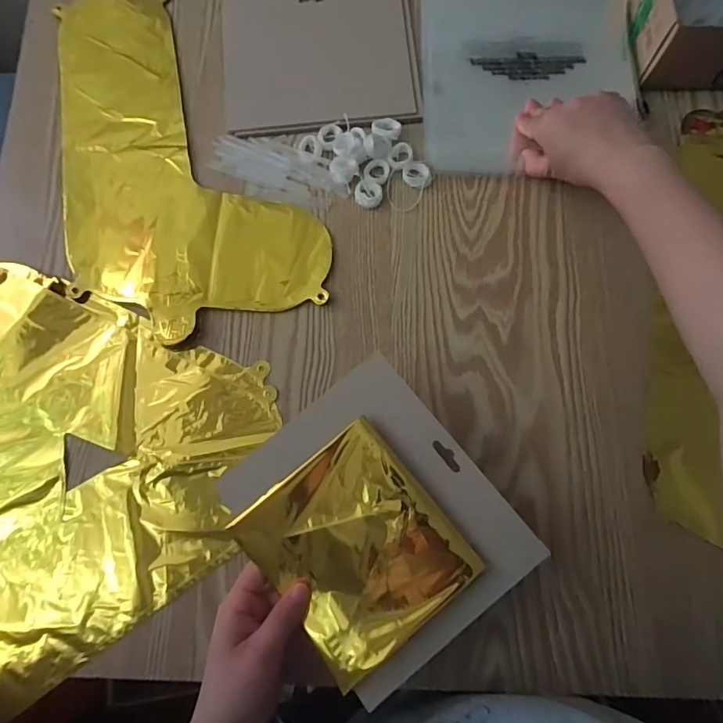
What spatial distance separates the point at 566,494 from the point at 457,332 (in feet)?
0.55

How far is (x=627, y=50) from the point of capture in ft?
1.57

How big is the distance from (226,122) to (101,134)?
130mm

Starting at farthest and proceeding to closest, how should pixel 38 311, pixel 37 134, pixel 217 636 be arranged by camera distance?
pixel 37 134 > pixel 38 311 > pixel 217 636

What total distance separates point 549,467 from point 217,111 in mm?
476

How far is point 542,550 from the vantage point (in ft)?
1.10

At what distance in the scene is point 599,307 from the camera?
1.435ft

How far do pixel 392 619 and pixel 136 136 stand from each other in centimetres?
50.8

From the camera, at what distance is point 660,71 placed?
459mm

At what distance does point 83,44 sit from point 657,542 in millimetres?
745

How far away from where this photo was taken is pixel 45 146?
48.5 centimetres

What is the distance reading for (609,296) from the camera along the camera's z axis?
1.443ft

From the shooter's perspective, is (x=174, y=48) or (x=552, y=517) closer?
(x=552, y=517)

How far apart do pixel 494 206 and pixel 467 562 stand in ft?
1.07

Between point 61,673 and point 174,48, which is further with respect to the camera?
point 174,48

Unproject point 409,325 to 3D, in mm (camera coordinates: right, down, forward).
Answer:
(45, -33, 437)

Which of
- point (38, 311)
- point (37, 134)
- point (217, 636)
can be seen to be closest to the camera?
point (217, 636)

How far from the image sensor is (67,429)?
16.65 inches

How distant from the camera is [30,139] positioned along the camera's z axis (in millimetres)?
485

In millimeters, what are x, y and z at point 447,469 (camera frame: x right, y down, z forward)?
(65, 81, 355)

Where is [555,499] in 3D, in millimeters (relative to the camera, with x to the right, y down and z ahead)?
(165, 118, 402)

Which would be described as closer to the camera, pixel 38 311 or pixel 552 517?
pixel 552 517

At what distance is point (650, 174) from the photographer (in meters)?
0.35
